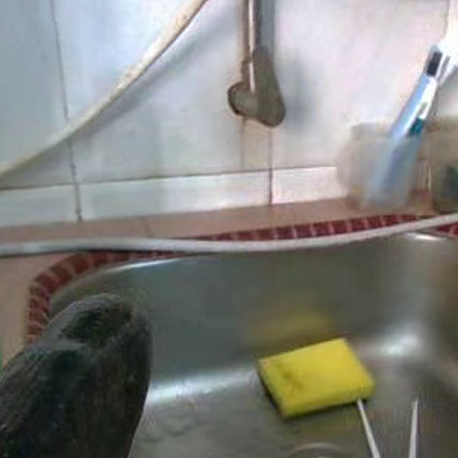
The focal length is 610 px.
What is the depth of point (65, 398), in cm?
7.0
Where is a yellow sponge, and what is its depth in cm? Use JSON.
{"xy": [316, 378], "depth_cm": 58.6}
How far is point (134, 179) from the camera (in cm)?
57.8
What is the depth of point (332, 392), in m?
0.577
